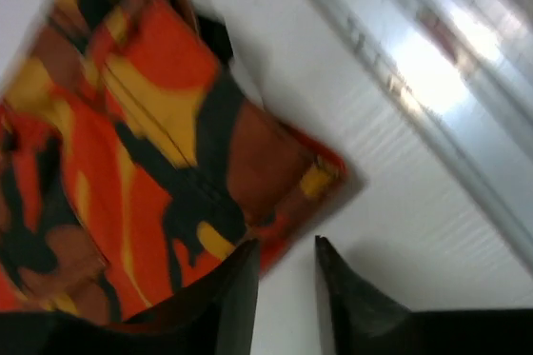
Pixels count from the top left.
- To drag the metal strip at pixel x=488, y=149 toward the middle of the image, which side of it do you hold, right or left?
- Left
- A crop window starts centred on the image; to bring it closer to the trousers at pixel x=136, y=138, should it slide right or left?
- Left
